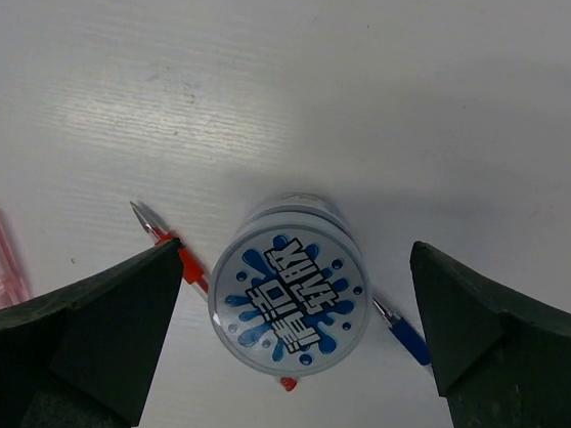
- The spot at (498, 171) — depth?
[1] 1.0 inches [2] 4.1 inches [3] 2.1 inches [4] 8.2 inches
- [4]
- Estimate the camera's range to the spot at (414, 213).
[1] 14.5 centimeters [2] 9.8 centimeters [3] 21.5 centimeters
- [3]
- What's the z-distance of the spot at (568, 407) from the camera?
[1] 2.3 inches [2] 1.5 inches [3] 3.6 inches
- [1]
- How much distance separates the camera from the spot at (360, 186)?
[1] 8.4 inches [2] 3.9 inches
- [1]
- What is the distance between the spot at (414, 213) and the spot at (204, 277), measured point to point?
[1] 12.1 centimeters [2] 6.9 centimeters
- [1]
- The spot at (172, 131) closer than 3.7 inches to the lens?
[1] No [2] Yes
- [1]
